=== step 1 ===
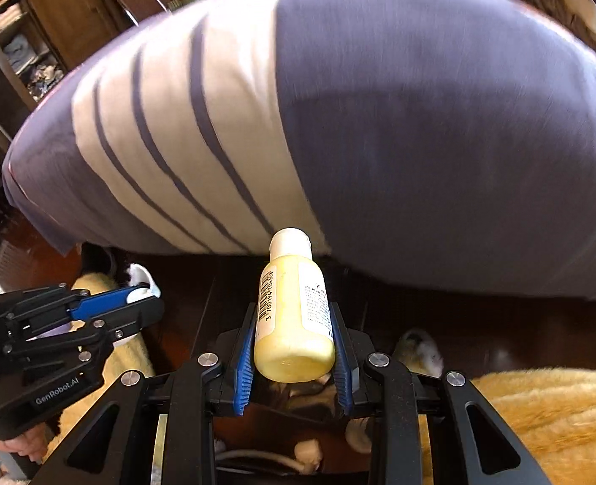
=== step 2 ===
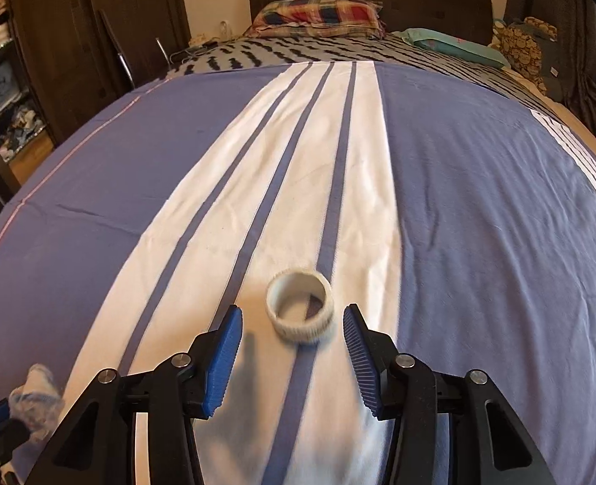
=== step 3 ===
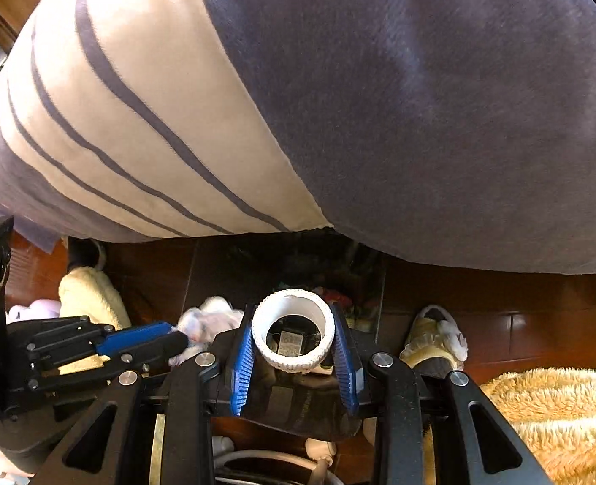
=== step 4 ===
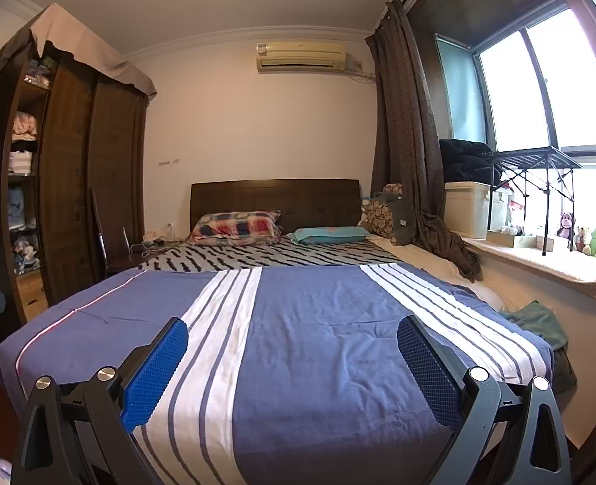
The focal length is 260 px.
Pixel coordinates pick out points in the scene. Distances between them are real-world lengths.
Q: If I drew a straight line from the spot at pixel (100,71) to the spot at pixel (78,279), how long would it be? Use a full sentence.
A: Going straight from the spot at pixel (100,71) to the spot at pixel (78,279) covers 1.535 m.
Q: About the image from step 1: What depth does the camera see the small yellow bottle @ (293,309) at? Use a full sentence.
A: The small yellow bottle @ (293,309) appears at a camera distance of 0.095 m.
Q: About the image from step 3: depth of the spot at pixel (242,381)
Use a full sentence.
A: The photo places the spot at pixel (242,381) at a depth of 0.073 m.
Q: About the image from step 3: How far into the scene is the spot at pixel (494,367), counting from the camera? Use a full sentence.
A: Looking through the camera, the spot at pixel (494,367) is about 0.333 m away.
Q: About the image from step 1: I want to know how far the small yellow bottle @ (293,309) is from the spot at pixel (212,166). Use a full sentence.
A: The distance of the small yellow bottle @ (293,309) from the spot at pixel (212,166) is about 0.112 m.
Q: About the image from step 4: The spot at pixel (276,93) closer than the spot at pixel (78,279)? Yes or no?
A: no
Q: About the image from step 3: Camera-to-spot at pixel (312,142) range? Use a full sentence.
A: The range from the camera to the spot at pixel (312,142) is 0.084 m.
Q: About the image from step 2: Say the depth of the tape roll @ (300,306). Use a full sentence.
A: Looking through the camera, the tape roll @ (300,306) is about 0.144 m away.
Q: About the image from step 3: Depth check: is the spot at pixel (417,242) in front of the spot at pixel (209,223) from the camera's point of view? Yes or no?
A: yes
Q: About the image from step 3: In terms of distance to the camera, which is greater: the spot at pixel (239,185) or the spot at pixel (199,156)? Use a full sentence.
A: When the spot at pixel (239,185) and the spot at pixel (199,156) are compared by camera distance, the farther is the spot at pixel (239,185).
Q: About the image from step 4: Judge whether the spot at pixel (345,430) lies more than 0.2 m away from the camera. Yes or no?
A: yes
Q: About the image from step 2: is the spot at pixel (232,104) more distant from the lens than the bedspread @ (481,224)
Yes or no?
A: yes
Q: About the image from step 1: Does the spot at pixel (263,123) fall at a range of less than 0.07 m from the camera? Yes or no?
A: no
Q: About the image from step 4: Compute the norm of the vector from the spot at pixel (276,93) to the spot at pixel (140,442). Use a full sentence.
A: Going straight from the spot at pixel (276,93) to the spot at pixel (140,442) covers 2.503 m.
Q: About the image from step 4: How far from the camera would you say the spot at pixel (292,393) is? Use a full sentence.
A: The spot at pixel (292,393) has a depth from the camera of 0.362 m.
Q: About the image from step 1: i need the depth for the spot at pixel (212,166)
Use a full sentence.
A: As far as I can tell, the spot at pixel (212,166) is 0.159 m from the camera.
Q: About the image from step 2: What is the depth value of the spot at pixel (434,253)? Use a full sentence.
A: From the lens, the spot at pixel (434,253) is about 0.157 m away.
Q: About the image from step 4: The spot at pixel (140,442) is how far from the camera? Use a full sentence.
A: The depth of the spot at pixel (140,442) is 0.273 m.
